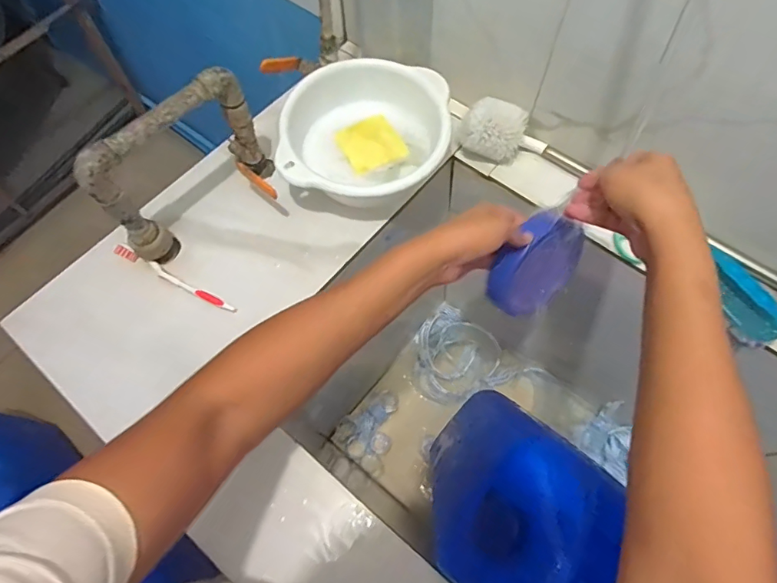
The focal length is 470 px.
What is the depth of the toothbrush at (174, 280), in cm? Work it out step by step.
Opposite edges: (115, 247), (236, 311)
Real size parallel to the image plane ≈ 16.5 cm
Apparent size = √((236 - 115)² + (311 - 247)²) = 137 px
Depth = focal length × real size / apparent size = 470 × 16.5 / 137 = 56.6 cm
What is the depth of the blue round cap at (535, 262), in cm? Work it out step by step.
Opposite edges: (575, 221), (496, 306)
Real size parallel to the image plane ≈ 12.3 cm
Apparent size = √((575 - 496)² + (306 - 221)²) = 116 px
Depth = focal length × real size / apparent size = 470 × 12.3 / 116 = 49.8 cm
